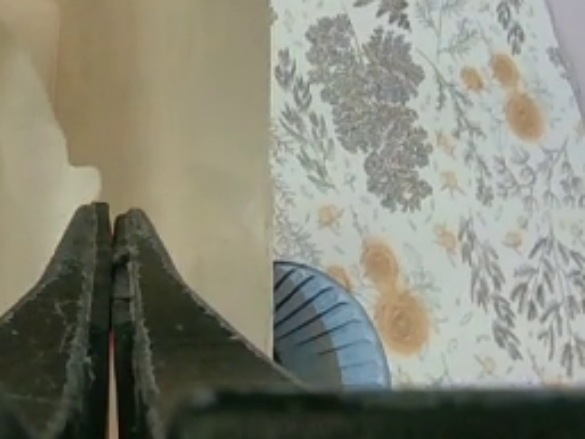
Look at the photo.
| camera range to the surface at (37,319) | 0.095 metres |
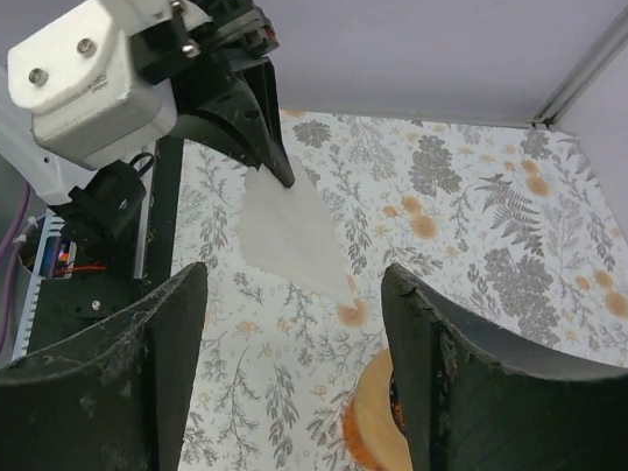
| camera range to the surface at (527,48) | 0.757 metres |
